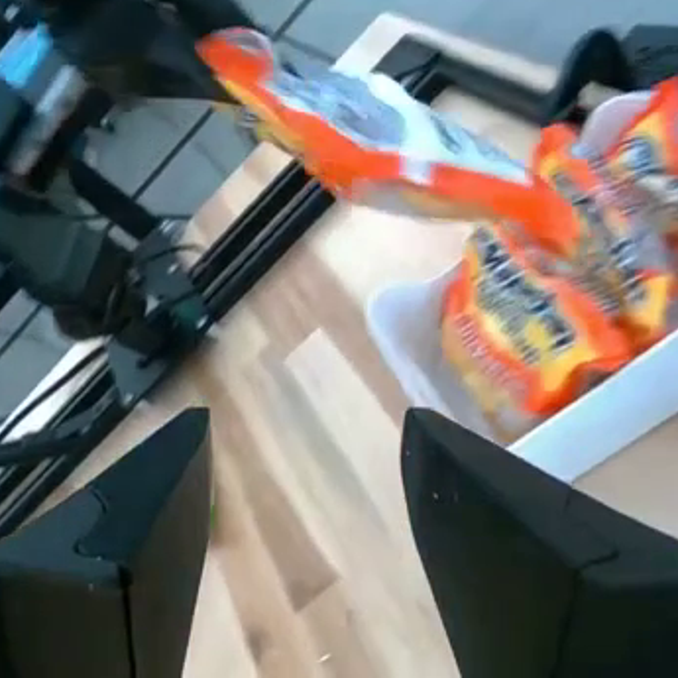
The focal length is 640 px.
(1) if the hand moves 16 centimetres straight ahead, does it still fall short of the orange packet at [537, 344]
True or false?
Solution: true
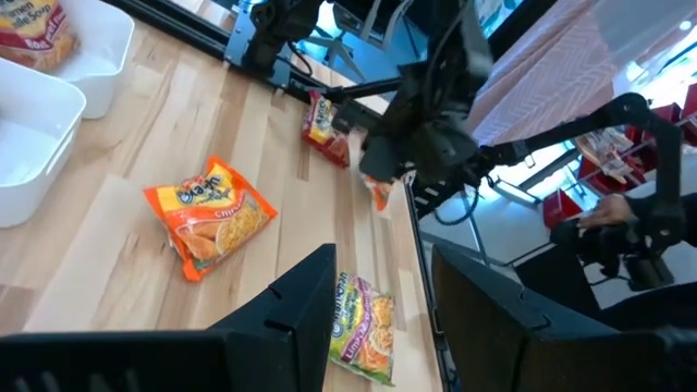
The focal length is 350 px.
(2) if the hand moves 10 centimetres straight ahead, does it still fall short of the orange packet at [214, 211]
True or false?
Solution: true
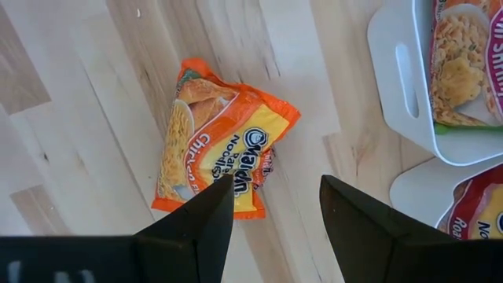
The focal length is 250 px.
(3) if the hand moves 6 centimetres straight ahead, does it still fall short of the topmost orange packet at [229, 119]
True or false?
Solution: true
